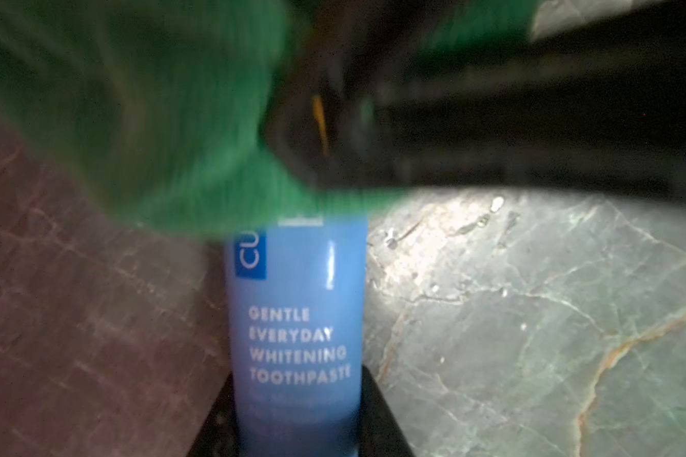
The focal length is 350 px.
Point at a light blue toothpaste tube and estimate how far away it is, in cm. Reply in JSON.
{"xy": [298, 348], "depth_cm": 6.9}
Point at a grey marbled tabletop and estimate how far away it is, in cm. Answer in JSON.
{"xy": [554, 338], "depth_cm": 9.9}
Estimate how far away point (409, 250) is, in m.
0.095
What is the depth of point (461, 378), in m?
0.099
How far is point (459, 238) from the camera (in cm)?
9.5
